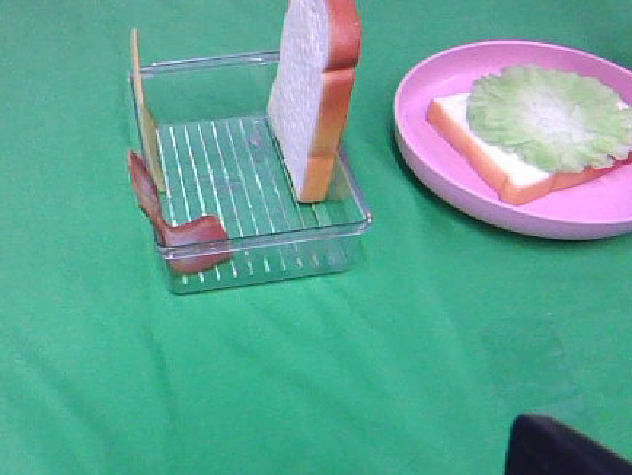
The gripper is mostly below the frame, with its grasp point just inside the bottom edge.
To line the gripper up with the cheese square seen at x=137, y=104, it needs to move 2.0 inches left.
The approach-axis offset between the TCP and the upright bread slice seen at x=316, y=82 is 14.3 inches.
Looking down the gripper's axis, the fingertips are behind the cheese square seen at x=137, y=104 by 15.9 inches.
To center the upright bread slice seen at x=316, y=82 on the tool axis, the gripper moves 2.6 inches right and 1.1 inches up.
